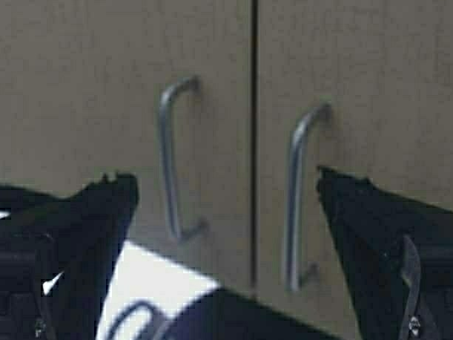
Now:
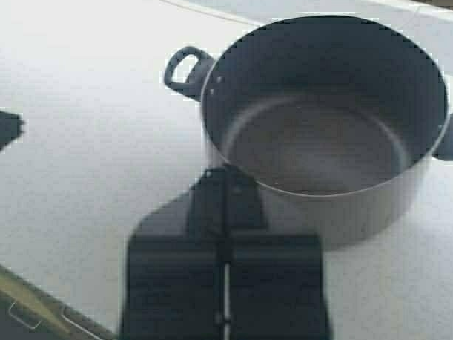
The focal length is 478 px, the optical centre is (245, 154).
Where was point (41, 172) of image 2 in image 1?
out of view
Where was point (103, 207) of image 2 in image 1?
out of view
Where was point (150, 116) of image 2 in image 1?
out of view
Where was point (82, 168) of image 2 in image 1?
out of view
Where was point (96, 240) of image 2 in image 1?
out of view
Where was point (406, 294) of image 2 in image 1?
out of view
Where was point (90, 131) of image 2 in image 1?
out of view
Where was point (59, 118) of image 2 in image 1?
out of view
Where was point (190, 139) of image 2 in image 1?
out of view
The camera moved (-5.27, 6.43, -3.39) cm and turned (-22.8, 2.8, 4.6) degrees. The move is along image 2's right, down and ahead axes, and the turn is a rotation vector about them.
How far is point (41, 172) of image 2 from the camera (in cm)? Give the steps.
Same point in image 1: out of view, so can't triangulate
Estimated depth: about 61.6 cm
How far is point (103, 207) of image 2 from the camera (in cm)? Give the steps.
Same point in image 1: out of view, so can't triangulate
Estimated depth: about 58.1 cm
